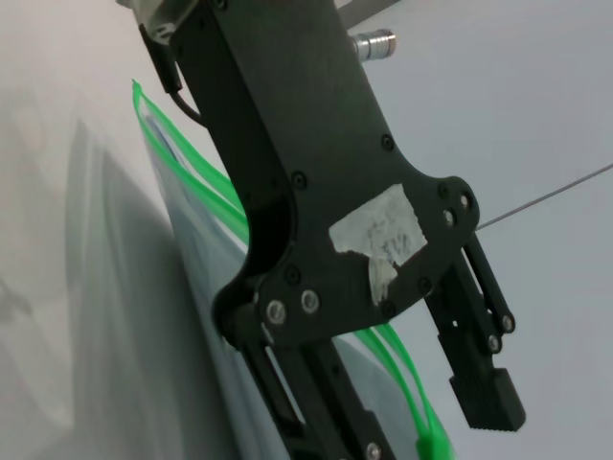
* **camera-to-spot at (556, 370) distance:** 45.8 cm.
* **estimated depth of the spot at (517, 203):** 53.9 cm.
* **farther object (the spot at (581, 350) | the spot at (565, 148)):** The spot at (565, 148).
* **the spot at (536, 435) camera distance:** 44.0 cm.
